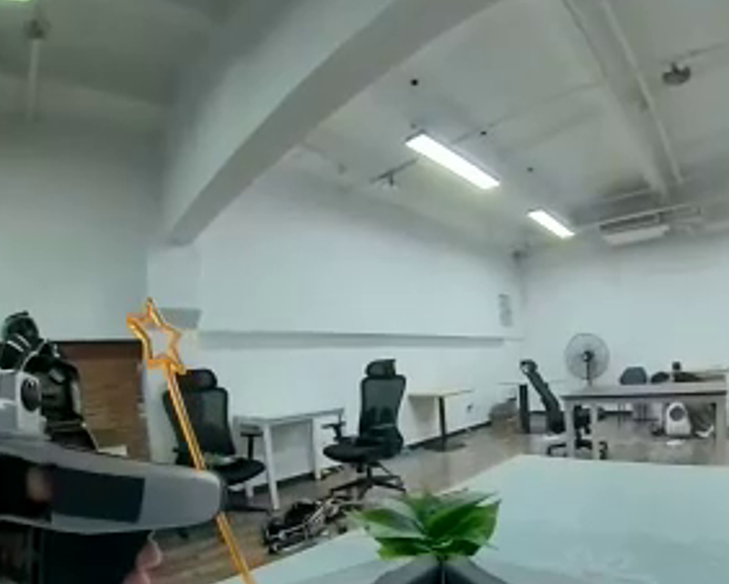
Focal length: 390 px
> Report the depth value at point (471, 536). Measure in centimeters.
30.1 cm
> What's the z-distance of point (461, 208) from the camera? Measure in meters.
5.230 m
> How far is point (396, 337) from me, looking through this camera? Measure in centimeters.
445.4 cm
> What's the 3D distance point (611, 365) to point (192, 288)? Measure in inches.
214.3 in
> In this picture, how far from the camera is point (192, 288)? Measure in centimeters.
306.3 cm
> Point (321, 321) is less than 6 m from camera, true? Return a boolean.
True
